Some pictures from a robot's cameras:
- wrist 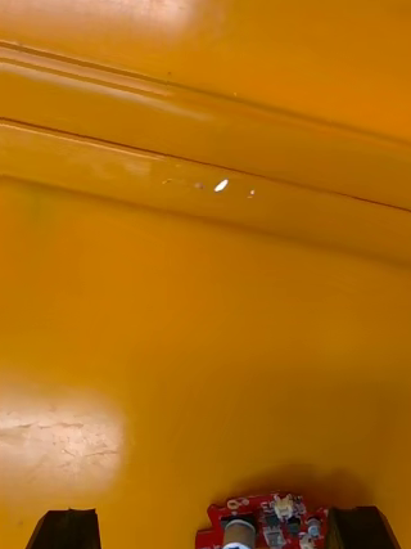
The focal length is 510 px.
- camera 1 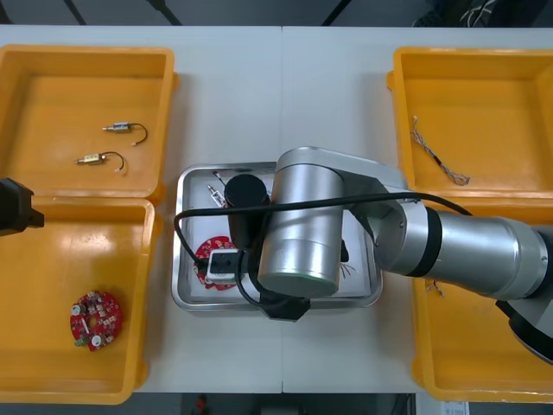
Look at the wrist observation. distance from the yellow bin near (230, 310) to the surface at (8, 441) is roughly 13 cm
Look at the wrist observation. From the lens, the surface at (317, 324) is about 23 cm away.
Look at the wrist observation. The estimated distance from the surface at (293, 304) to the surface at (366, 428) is 8 cm.
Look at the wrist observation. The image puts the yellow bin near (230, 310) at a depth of 22 cm.
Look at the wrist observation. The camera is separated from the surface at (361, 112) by 20 cm.
